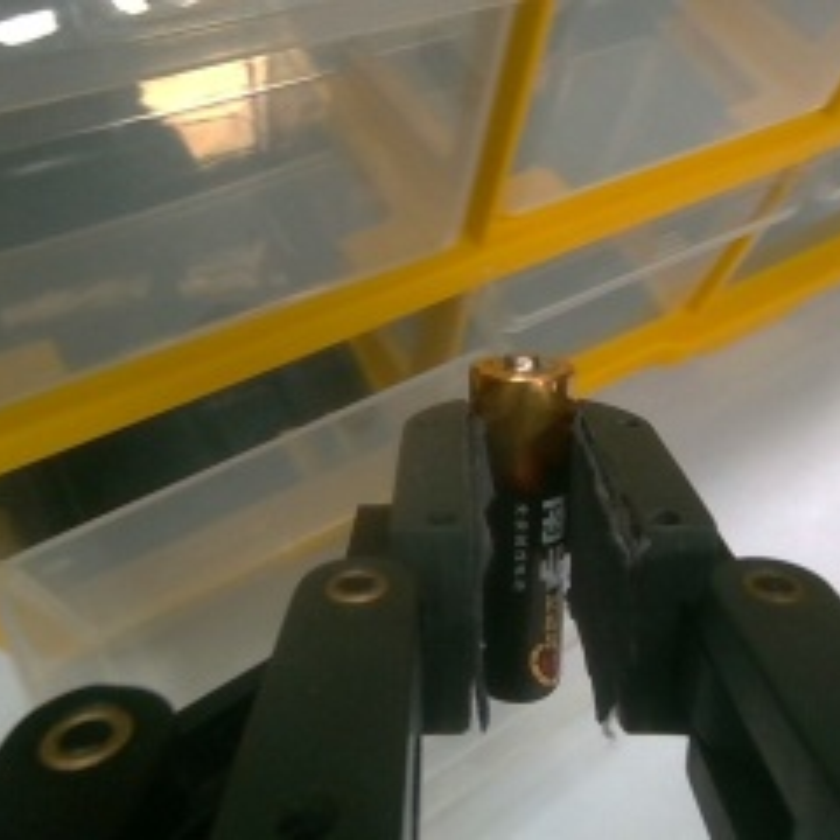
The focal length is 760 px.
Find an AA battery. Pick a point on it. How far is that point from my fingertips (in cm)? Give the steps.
Where the fingertips would meet: at (513, 471), depth ≈ 11.4 cm
AA battery: at (523, 404), depth ≈ 8.8 cm
Ahead = object depth - fingertip depth = 8.8 - 11.4 = -2.6 cm
Right of the fingertips ≈ -0.1 cm
Down from the fingertips ≈ -0.9 cm
Distance = sqrt(ahead^2 + right^2 + down^2) = sqrt((-2.6)^2 + (-0.1)^2 + (-0.9)^2) = 2.8 cm
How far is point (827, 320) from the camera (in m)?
0.342
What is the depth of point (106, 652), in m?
0.225
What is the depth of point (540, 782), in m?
0.232
